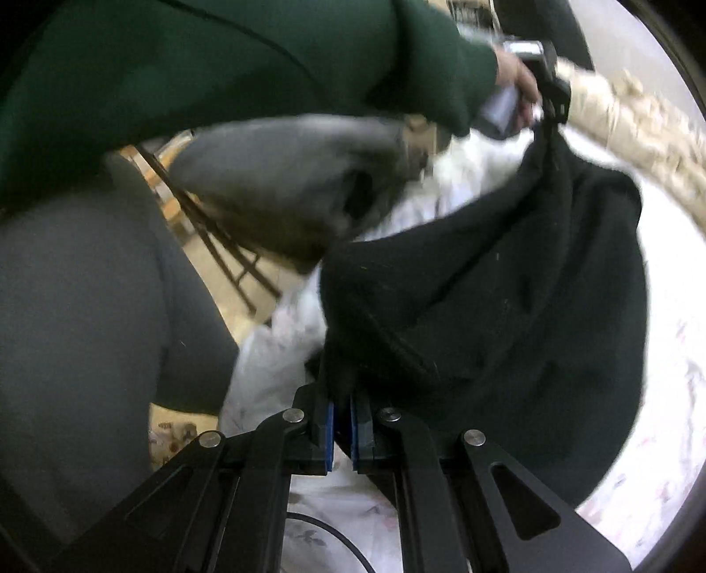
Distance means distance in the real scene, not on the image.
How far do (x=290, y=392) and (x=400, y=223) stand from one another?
0.196m

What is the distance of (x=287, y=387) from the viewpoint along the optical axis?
0.649ft

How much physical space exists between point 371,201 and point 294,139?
0.114 meters

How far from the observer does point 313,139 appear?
0.262 m

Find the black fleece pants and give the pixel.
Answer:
(508, 318)

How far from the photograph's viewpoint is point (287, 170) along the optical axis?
25.0 centimetres

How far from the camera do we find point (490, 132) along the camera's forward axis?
0.587 feet

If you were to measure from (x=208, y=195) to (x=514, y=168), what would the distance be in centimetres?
43.1

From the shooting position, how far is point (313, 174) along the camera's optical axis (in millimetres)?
240

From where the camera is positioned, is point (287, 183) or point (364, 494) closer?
point (364, 494)

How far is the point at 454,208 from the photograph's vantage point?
274 millimetres

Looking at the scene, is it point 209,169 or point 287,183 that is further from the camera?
point 209,169

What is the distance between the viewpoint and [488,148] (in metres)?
0.345

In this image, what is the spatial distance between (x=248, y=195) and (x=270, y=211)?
0.115 feet

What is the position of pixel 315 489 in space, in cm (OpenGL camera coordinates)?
(-2.1, -14.3, -16.0)

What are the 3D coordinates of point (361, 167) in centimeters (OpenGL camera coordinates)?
(1.8, 12.9, -26.0)

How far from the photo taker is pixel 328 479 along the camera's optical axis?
163 mm

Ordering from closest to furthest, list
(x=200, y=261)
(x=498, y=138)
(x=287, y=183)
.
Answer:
(x=498, y=138) < (x=287, y=183) < (x=200, y=261)
